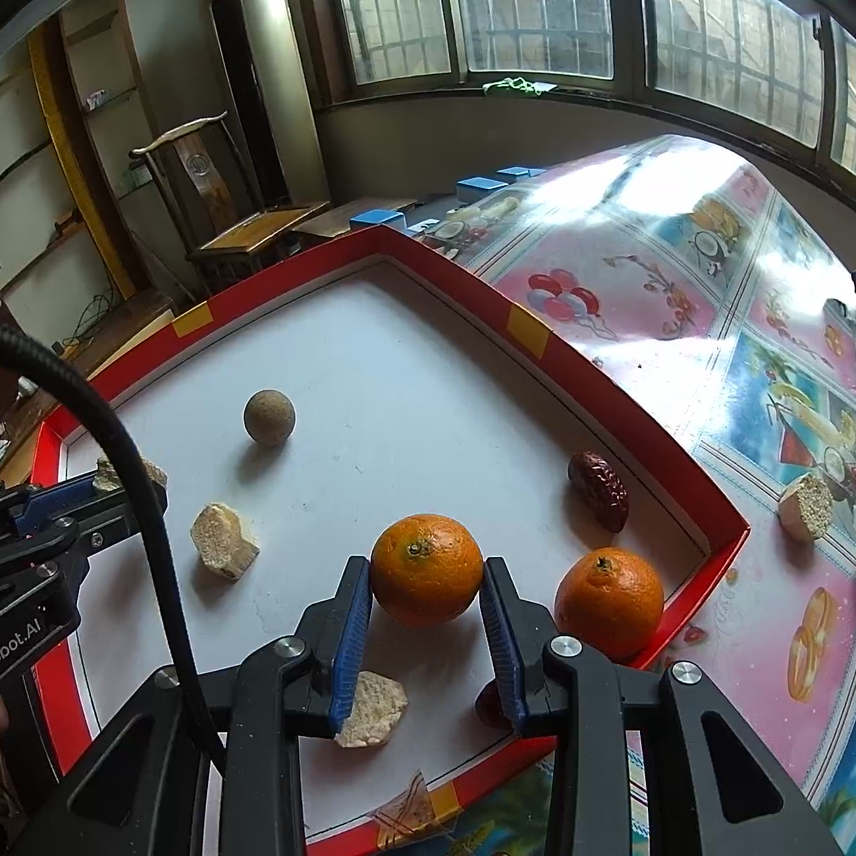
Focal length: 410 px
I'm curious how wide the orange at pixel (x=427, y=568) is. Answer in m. That'd be about 0.032 m.
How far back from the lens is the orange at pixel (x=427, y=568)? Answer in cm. 10.7 cm or so.
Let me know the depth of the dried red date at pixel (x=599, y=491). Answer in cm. It's roughly 13.4 cm from the lens.
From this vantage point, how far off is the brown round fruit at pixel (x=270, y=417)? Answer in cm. 15.6 cm from the camera.
